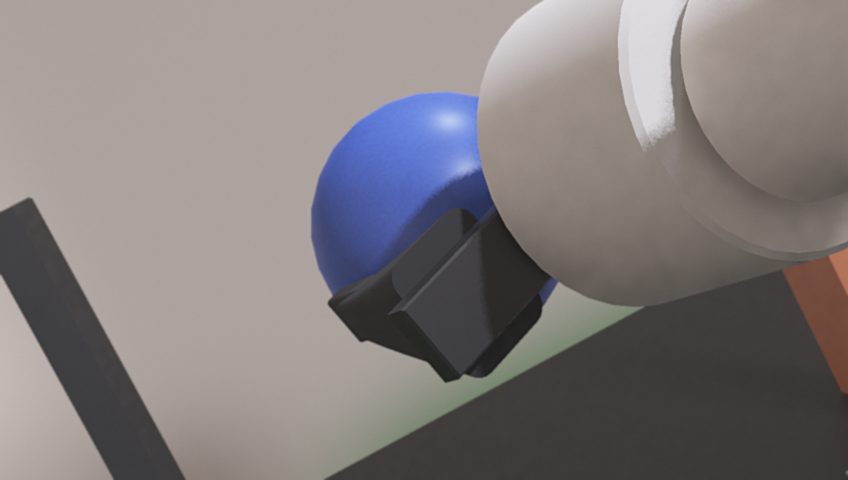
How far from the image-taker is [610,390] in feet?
14.172

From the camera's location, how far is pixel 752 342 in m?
4.109

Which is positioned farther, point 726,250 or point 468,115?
point 468,115

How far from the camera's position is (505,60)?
1.012 ft

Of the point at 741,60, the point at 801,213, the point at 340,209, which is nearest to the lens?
the point at 741,60

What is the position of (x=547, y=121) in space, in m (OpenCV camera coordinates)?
(0.020, -0.020, 0.291)

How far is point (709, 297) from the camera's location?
4.720 metres

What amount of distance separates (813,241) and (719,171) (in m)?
0.020

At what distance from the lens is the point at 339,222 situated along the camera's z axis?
36.6cm

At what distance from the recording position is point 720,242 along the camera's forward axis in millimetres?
277

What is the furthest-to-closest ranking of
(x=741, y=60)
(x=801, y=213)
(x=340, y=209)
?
(x=340, y=209)
(x=801, y=213)
(x=741, y=60)

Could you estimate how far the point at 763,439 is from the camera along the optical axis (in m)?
3.430

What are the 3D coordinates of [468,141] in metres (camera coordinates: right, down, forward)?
(0.009, -0.020, 0.362)

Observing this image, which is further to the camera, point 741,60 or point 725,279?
point 725,279

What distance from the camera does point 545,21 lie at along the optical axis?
0.301 metres

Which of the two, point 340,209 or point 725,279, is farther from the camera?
point 340,209

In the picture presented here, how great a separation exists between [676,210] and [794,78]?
0.032 meters

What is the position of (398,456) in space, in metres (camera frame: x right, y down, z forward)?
(-0.068, 0.580, 4.737)

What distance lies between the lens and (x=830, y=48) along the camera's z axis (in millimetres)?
245

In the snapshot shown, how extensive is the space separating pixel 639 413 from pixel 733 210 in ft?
12.407

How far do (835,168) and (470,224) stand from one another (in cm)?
7.5

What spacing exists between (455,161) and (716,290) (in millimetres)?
4468
